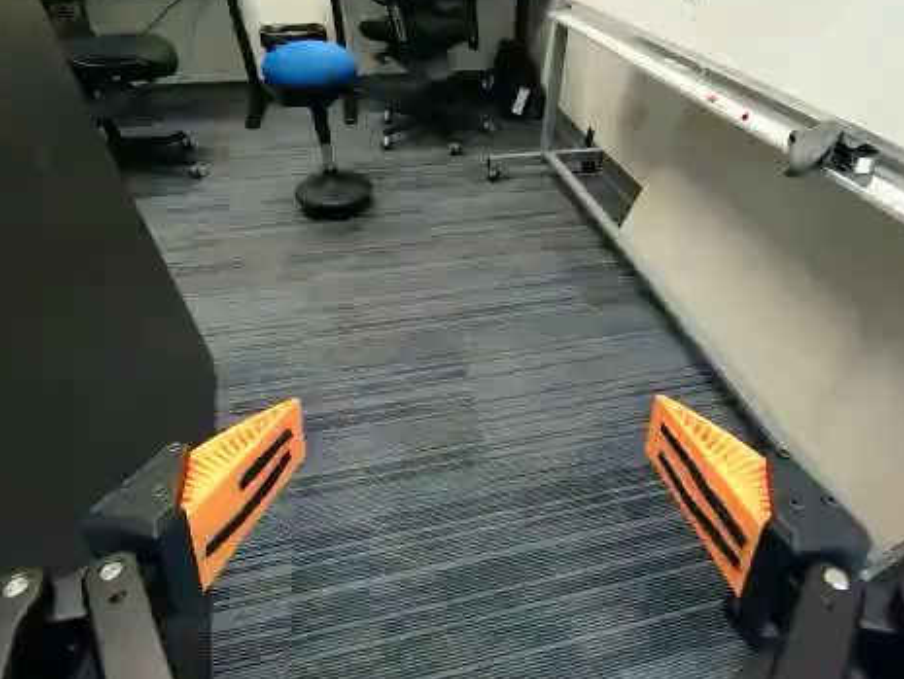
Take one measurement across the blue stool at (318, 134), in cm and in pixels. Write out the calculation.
True size ≈ 61.1 cm
Opposite edges: (306, 42), (329, 217)
Apparent size = √((329 - 306)² + (217 - 42)²) = 177 px
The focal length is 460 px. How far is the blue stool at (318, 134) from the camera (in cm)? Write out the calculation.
Distance from the camera = focal length × true size / apparent size = 460 × 61.1 / 177 = 158.8 cm
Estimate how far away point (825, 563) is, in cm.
10.9
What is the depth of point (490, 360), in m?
1.327
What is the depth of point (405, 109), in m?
2.760
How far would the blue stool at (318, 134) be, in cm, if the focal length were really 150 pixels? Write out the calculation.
Distance from the camera = focal length × true size / apparent size = 150 × 61.1 / 177 = 51.8 cm
